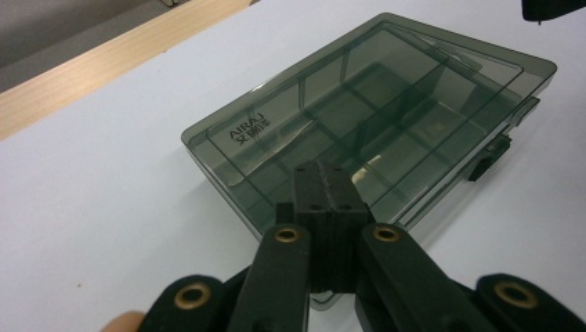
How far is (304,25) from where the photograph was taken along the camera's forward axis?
12.78 inches

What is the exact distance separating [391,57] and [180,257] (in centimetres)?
24.0

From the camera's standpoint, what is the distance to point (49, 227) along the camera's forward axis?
22.5 centimetres

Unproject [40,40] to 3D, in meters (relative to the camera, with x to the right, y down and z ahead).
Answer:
(-1.236, -0.615, 1.460)

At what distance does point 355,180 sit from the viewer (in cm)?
22.5

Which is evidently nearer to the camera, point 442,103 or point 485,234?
point 485,234

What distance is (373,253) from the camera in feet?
0.206

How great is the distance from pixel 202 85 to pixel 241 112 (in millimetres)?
97

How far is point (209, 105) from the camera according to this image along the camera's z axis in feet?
0.904

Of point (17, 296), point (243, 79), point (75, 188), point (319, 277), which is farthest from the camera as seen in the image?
point (243, 79)

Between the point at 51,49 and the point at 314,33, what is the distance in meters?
1.666

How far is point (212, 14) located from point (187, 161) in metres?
0.230

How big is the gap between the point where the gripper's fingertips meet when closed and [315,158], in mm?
124

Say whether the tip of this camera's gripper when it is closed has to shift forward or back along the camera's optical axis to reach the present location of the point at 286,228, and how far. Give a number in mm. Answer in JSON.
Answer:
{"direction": "back", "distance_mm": 41}

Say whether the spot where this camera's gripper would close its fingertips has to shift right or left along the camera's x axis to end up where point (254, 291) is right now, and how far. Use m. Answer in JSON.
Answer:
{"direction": "left", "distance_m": 0.016}

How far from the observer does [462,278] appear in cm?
18.8

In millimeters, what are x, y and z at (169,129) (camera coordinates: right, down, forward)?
(-109, -33, 265)

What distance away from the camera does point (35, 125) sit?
305mm

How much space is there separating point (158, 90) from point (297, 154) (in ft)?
0.515

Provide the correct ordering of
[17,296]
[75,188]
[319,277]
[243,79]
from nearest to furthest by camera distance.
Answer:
1. [319,277]
2. [17,296]
3. [75,188]
4. [243,79]

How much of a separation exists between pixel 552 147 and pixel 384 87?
0.136 m

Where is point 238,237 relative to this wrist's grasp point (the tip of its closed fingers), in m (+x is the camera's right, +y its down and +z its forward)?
(-0.048, 0.043, 0.098)

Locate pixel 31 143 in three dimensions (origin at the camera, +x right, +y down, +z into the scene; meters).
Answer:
(-0.258, -0.023, 0.293)

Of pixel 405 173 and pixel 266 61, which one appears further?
pixel 266 61

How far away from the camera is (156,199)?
0.231 m

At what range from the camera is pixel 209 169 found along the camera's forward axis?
194mm

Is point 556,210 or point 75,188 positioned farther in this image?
point 75,188
